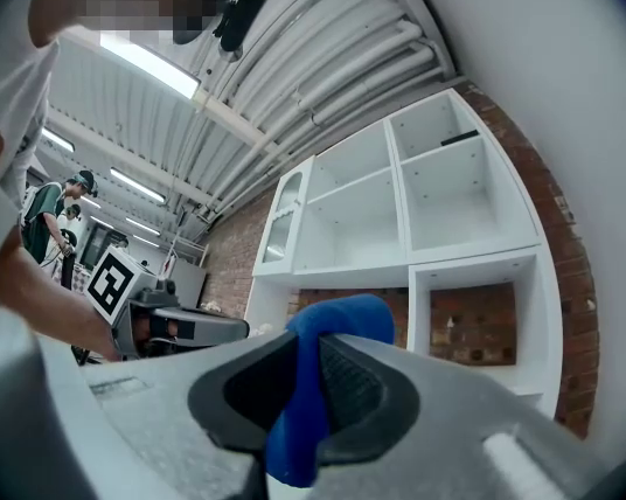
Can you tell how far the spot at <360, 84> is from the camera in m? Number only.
0.902
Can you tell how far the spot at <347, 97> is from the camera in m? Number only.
0.993
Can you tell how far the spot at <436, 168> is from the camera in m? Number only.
0.462
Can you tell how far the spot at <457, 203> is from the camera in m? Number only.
0.538
